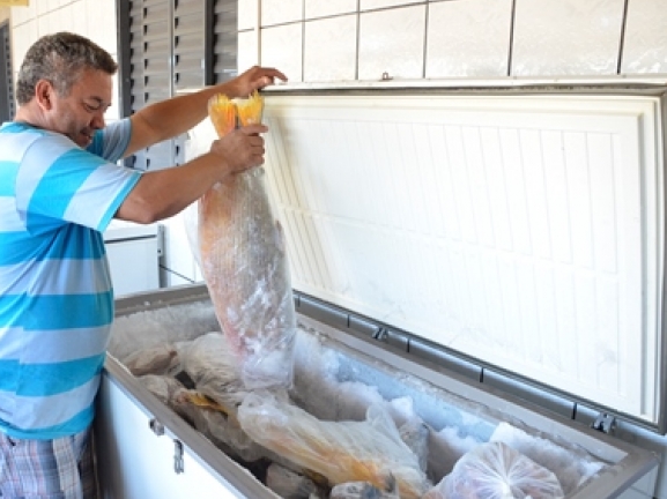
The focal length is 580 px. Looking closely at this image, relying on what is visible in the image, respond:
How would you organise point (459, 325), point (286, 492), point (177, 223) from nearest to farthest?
point (286, 492) < point (459, 325) < point (177, 223)

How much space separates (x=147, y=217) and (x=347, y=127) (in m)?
0.44

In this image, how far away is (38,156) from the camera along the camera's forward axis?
3.46 ft

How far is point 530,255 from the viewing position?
3.30 feet

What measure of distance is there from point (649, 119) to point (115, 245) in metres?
2.10

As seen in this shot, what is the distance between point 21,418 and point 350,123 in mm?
926

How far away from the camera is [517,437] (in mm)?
1089

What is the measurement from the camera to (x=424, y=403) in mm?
1271

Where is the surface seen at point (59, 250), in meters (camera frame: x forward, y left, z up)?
(1.18, 0.56, 0.00)

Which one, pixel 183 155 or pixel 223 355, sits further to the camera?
pixel 183 155

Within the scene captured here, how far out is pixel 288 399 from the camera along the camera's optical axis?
53.3 inches

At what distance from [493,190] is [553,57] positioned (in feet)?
0.92

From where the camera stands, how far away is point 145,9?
2.67 meters

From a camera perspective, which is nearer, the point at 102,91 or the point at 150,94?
the point at 102,91

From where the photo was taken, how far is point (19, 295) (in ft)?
3.88

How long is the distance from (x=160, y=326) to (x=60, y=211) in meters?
0.67

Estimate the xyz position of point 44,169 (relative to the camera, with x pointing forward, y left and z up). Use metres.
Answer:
(1.05, 0.52, 0.14)

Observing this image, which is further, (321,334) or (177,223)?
(177,223)

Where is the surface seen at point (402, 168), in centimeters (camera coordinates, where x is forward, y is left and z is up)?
(114, -14, 16)

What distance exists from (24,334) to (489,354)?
952 millimetres

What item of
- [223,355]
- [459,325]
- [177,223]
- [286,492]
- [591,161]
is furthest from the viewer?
[177,223]

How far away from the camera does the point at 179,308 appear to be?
5.64ft

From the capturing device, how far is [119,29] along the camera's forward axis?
2.86 meters
